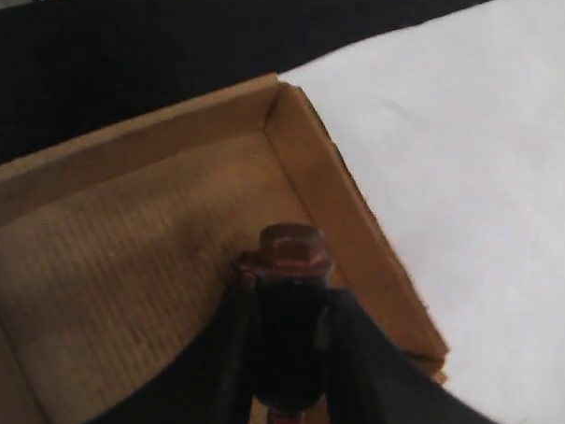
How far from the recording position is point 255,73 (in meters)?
0.26

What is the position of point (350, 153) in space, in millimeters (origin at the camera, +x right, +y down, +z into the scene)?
(40, -34, 268)

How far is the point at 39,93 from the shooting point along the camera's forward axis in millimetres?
218

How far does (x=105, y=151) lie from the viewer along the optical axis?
18.8 centimetres

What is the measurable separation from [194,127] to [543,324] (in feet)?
0.78

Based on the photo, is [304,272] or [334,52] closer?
[304,272]

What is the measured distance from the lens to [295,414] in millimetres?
111

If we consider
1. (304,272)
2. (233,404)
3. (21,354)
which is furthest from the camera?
(21,354)

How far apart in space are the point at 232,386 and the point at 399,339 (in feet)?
0.51

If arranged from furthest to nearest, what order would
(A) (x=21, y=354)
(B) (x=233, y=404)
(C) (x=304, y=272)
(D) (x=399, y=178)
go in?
(D) (x=399, y=178) > (A) (x=21, y=354) > (C) (x=304, y=272) > (B) (x=233, y=404)

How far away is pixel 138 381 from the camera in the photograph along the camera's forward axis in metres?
0.20

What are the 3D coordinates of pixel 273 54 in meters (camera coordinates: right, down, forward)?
(-0.006, -0.093, 0.269)

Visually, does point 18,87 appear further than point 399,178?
No

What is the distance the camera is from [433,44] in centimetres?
31.3

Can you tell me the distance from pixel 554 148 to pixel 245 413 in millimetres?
314

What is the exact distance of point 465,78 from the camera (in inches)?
12.43

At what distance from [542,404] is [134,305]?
0.760ft

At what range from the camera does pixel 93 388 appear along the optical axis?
7.61 inches

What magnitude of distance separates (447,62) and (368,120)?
85mm

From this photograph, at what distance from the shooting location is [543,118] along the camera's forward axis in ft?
1.09

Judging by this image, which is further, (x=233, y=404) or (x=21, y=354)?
(x=21, y=354)

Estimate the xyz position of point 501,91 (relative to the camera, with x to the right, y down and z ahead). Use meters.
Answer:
(0.154, -0.085, 0.324)

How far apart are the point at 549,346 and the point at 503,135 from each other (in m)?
0.14
